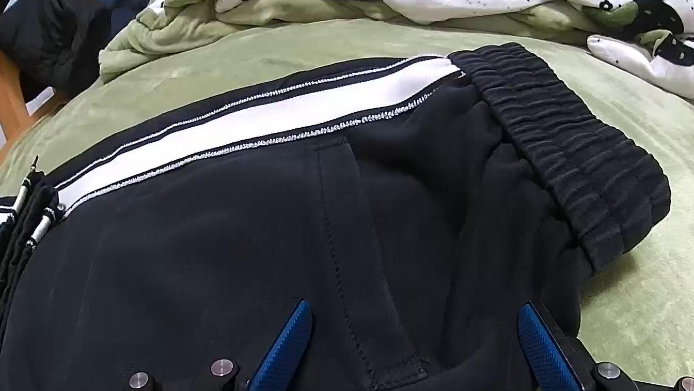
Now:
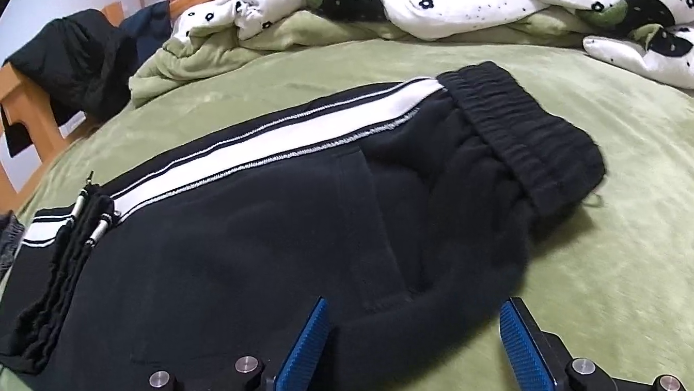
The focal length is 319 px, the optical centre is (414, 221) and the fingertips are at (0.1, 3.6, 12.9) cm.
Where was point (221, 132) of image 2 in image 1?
[179, 111]
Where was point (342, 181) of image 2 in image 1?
[320, 184]
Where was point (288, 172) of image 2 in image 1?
[253, 166]
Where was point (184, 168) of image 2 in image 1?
[134, 154]
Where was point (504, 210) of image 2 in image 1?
[551, 257]
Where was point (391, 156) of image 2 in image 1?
[389, 156]
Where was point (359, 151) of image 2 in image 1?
[345, 144]
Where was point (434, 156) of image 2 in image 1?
[450, 164]
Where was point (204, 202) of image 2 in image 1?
[152, 199]
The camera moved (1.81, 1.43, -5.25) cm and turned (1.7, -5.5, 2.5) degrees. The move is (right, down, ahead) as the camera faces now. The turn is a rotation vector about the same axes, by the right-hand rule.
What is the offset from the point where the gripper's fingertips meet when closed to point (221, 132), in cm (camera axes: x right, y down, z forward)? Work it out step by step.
Same point in image 1: (179, 111)
Lens distortion: too large to triangulate
Estimated depth ≈ 26.1 cm
Right of the camera ≈ -18.8 cm
Down from the camera ≈ -8.6 cm
Offset = (right, down, depth) - fingertips = (-18.8, -8.6, 26.1) - (0.1, 3.6, 12.9) = (-18.9, -12.2, 13.2) cm
Between the fingers? no
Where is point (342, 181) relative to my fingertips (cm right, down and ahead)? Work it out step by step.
Same point in image 1: (320, 184)
Lens distortion: small
Corrected for the turn = (320, 184) rotated by (-1.7, 5.5, -2.5) degrees = (351, 198)
Shift in y = 198 - 181 = 17 px
Pixels from centre = 198 - 221 = -23 px
Depth = (focal length · move down - pixels from centre · move ahead) / shift = (319 · 1.43 - (-23) · (-5.25)) / 17 = (456.17 - 120.75) / 17 = 335.42 / 17 = 19.7 cm
Right of the camera ≈ -4.6 cm
Down from the camera ≈ -2.5 cm
Offset = (right, down, depth) - fingertips = (-4.6, -2.5, 19.7) - (0.1, 3.6, 12.9) = (-4.7, -6.1, 6.8) cm
Between the fingers? no
